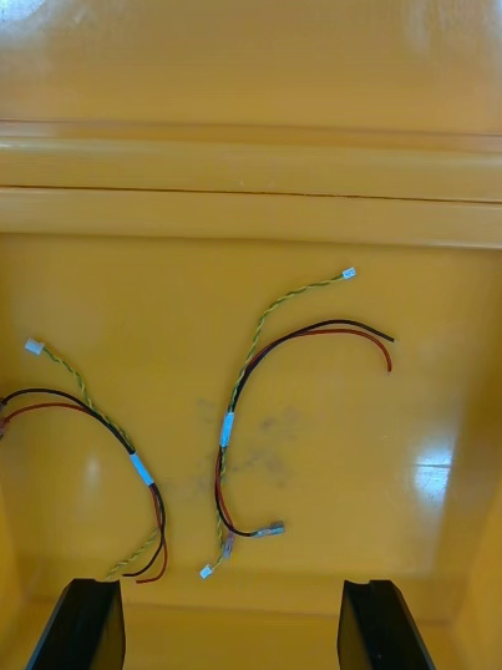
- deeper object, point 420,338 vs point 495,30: Point 420,338.
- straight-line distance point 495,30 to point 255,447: 22.1cm.
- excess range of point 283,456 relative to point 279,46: 7.8cm.
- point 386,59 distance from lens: 20.5cm.
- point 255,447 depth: 27.9cm.
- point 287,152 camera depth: 15.9cm.
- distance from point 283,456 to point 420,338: 10.0cm.
